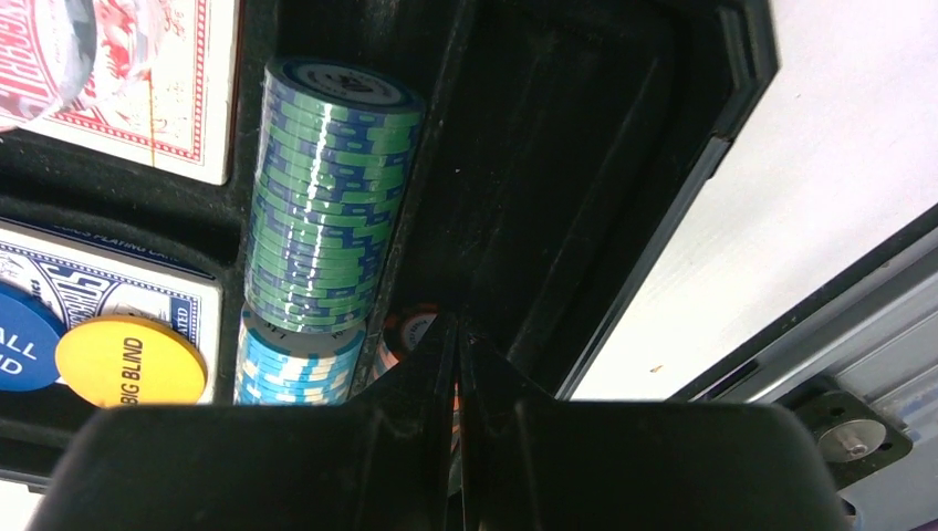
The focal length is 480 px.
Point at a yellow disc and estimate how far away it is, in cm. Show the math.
Location: (128, 364)
Edge pixels: (57, 363), (201, 357)
Apparent span = √((201 - 57)² + (363 - 357)²) = 144 px
Actual span ≈ 4.9 cm
Distance from the camera = focal length × actual span / apparent span = 480 × 4.9 / 144 = 16.3 cm
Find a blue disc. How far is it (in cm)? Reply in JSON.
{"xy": [30, 325], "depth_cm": 16.0}
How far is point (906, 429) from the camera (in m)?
0.22
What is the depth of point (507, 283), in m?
0.16
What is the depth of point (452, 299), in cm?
17.6
